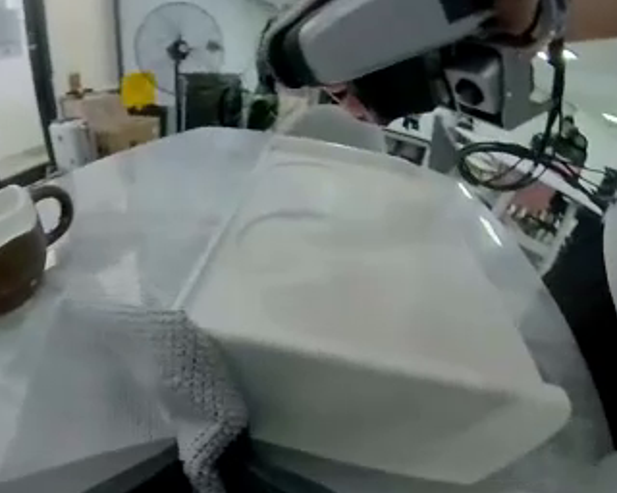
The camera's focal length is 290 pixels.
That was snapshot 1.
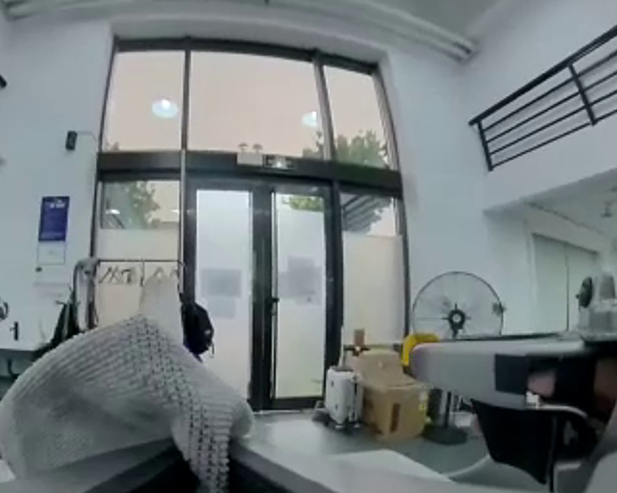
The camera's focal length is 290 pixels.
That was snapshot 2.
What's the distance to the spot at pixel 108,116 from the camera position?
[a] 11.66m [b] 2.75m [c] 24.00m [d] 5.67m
[b]
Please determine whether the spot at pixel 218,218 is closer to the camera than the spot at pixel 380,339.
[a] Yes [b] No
[a]
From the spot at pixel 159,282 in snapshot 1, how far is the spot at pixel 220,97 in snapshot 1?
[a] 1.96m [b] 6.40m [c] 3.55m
[c]
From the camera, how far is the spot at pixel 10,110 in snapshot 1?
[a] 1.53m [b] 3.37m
[a]
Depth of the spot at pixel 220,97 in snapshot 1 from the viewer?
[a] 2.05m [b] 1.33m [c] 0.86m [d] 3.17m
[d]
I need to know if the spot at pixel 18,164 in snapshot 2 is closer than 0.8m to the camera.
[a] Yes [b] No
[b]
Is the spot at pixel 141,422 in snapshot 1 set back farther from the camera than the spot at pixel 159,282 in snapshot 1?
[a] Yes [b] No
[b]
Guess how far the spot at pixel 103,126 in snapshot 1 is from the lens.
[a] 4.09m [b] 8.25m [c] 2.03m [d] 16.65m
[c]
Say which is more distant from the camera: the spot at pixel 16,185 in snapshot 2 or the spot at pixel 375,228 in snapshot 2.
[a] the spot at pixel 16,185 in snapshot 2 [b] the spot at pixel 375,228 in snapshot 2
[b]
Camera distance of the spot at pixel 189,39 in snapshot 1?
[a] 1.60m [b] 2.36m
[b]
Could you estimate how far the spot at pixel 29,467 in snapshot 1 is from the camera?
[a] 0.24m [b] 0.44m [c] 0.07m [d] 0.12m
[c]
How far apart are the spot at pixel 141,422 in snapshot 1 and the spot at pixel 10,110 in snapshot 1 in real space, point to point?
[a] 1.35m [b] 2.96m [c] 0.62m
[b]
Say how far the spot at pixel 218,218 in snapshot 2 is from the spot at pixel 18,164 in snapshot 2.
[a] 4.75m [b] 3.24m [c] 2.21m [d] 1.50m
[c]
